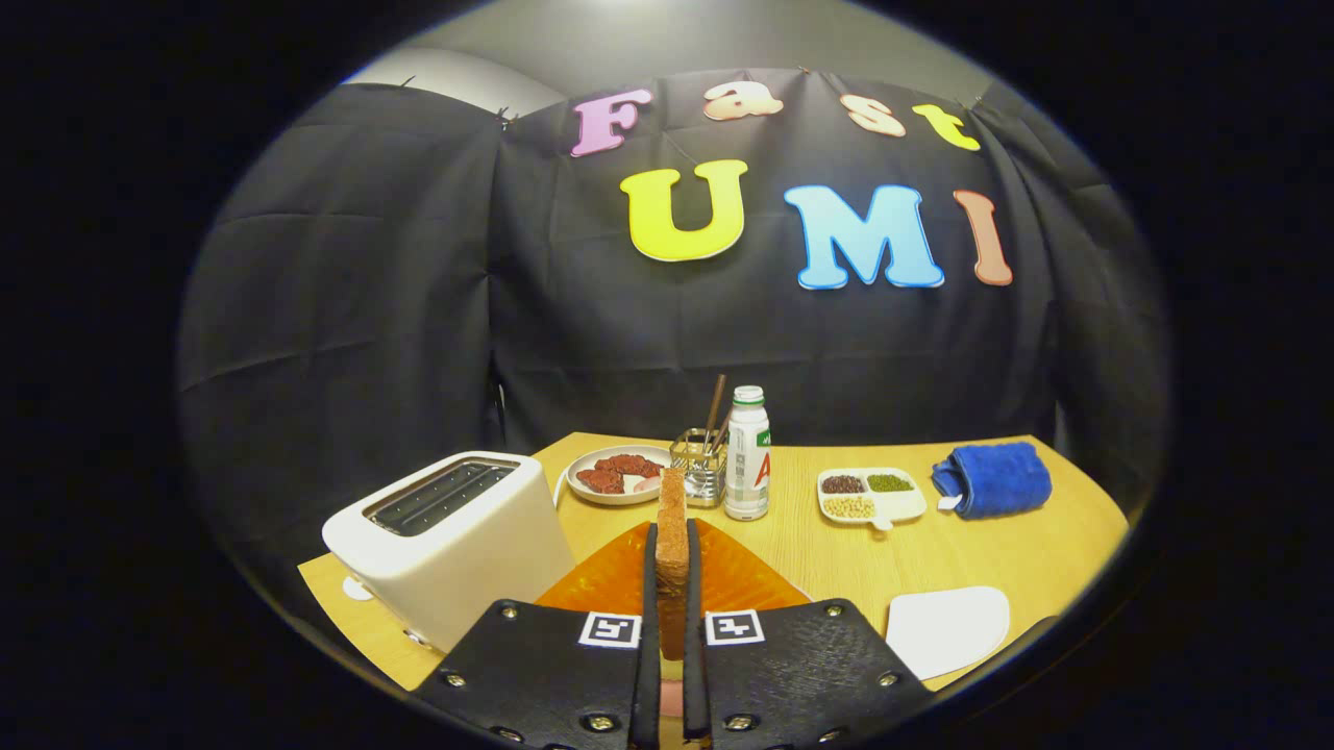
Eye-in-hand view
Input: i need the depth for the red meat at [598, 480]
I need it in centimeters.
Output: 54.6cm
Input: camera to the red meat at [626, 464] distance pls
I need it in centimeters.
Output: 61.4cm
